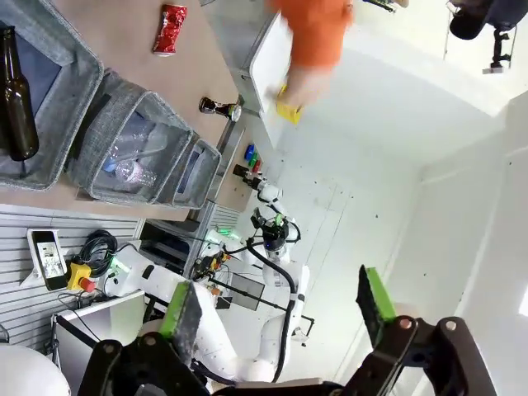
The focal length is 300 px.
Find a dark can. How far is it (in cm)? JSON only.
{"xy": [216, 106], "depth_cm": 93.6}
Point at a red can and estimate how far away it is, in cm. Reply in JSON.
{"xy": [171, 16], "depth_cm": 54.7}
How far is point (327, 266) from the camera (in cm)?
356.4
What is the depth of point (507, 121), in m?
1.78
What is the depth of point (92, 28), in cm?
39.6
